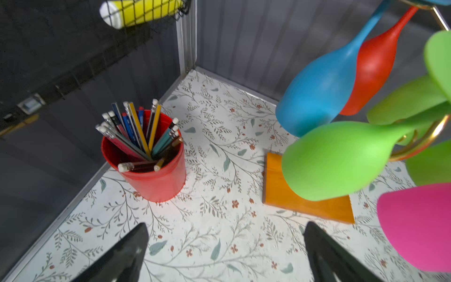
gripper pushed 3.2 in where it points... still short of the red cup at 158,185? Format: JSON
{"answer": true}

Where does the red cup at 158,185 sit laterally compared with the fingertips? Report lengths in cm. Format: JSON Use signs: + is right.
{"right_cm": -10.2}

